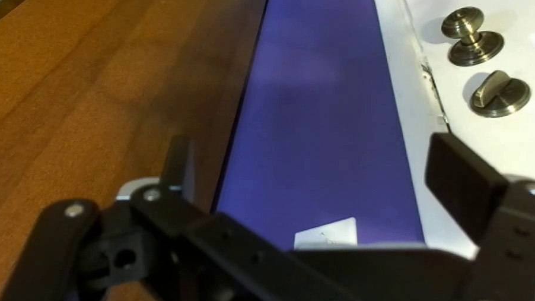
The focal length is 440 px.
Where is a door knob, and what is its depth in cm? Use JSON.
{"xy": [478, 46], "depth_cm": 58.8}
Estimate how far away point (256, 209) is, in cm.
62.3
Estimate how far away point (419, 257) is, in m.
0.093
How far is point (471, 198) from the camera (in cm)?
13.1
